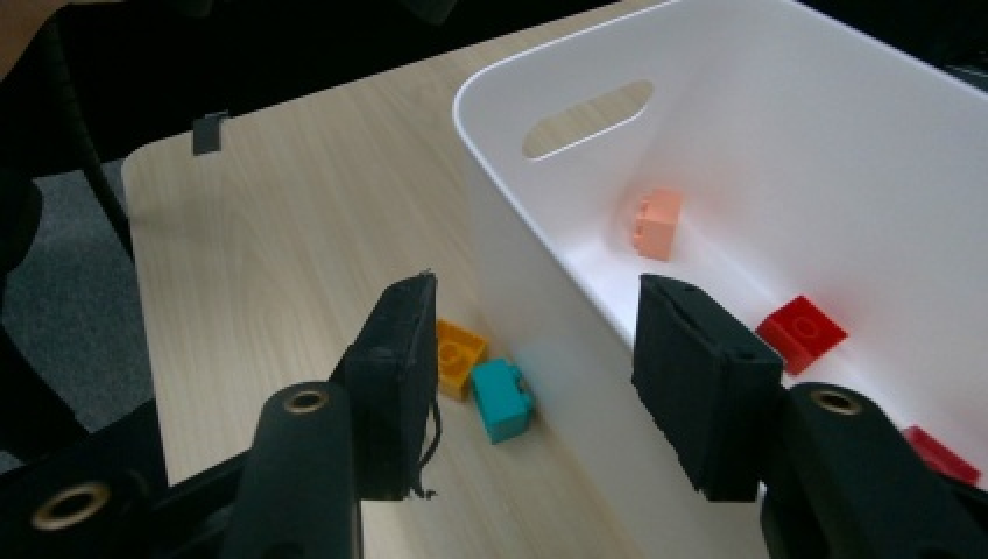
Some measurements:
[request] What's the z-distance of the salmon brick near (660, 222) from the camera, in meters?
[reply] 0.30 m.
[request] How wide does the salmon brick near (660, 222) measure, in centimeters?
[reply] 2 cm.
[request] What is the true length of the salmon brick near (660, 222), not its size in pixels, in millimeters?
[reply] 44 mm.
